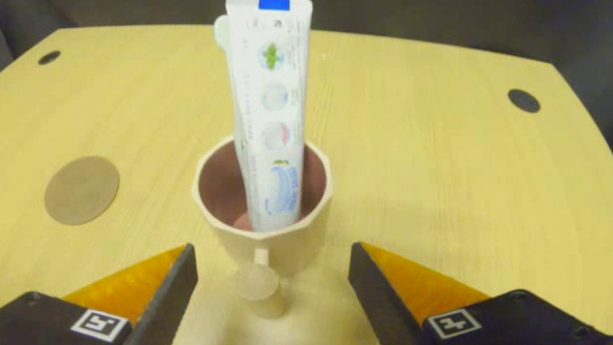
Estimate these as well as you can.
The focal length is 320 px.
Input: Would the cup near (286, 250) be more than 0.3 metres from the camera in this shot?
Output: no
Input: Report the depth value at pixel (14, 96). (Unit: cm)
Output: 36.8
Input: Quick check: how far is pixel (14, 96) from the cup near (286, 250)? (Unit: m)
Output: 0.598
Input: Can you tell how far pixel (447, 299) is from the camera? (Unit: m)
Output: 0.098
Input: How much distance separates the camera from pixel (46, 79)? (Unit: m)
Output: 0.392
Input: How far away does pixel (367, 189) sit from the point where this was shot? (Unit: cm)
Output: 28.6
